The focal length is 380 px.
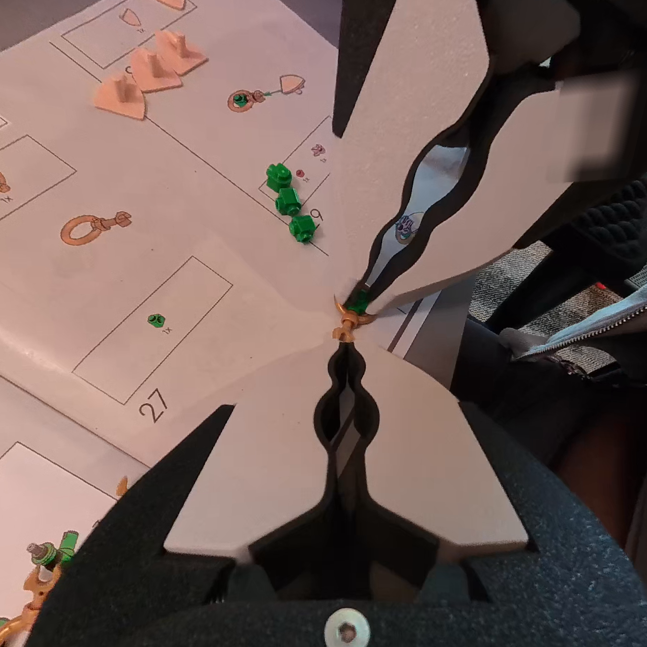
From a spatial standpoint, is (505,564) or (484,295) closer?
(505,564)

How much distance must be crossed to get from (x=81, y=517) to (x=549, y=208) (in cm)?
15.8

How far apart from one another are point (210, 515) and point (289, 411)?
0.030m

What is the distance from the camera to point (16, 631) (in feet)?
0.303

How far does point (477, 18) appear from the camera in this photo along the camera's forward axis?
0.304 feet

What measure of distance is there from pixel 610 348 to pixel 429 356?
0.145 metres

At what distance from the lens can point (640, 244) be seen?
0.939 ft

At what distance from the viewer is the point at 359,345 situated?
11.8cm

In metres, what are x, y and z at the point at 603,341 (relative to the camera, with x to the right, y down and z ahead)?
(0.168, 0.012, 0.219)

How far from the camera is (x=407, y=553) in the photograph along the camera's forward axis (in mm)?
64

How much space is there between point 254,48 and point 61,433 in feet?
0.566

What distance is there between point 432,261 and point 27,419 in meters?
0.128

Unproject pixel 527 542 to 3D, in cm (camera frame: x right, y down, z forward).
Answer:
(3.4, 3.7, 5.8)

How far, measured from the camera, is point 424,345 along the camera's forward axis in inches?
6.19

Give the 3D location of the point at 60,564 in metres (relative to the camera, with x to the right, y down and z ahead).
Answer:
(-0.069, 0.065, 0.100)

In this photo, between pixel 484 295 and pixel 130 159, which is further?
pixel 484 295

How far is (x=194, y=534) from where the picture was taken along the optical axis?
0.064 metres

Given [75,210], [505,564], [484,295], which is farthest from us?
[484,295]

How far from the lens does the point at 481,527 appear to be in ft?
0.200

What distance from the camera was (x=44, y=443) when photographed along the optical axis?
0.363ft

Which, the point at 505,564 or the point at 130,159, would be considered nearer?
the point at 505,564

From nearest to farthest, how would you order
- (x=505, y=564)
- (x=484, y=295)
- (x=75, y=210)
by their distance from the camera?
(x=505, y=564)
(x=75, y=210)
(x=484, y=295)

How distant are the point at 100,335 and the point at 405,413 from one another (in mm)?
98
